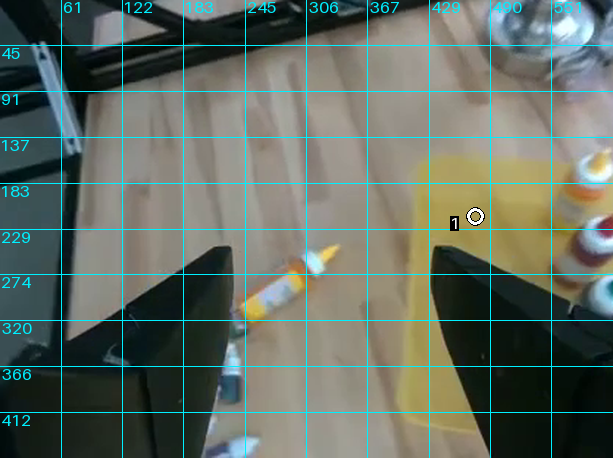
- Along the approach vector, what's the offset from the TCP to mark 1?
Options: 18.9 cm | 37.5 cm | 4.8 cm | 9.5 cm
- 37.5 cm
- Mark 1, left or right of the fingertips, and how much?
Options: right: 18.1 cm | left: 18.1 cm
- right: 18.1 cm
